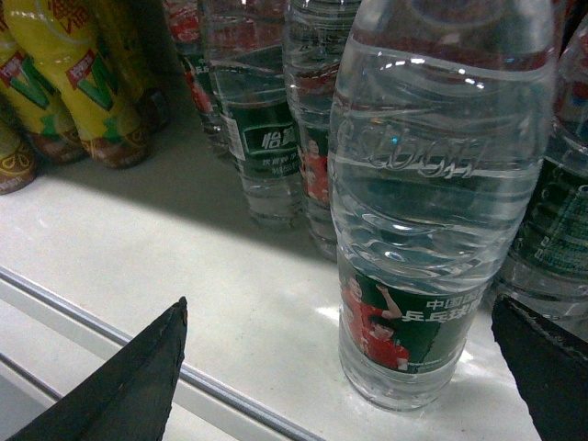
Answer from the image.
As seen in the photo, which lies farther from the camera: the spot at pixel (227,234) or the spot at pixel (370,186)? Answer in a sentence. Between the spot at pixel (227,234) and the spot at pixel (370,186), the more distant from the lens is the spot at pixel (227,234).
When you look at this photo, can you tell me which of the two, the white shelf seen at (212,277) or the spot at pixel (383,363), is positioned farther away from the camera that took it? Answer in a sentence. Between the spot at pixel (383,363) and the white shelf seen at (212,277), the one that lies farther from the camera is the white shelf seen at (212,277).
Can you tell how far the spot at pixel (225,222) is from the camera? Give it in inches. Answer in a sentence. Measured from the camera, the spot at pixel (225,222) is 12.7 inches away.
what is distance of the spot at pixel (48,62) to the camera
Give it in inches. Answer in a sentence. The camera sees the spot at pixel (48,62) at a depth of 12.4 inches.
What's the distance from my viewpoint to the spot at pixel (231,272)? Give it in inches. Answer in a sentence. The estimated depth of the spot at pixel (231,272) from the camera is 11.1 inches.
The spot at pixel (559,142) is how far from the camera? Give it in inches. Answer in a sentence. From the lens, the spot at pixel (559,142) is about 5.8 inches away.
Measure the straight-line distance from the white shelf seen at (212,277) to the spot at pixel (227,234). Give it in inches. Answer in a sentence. The distance from the white shelf seen at (212,277) to the spot at pixel (227,234) is 1.8 inches.
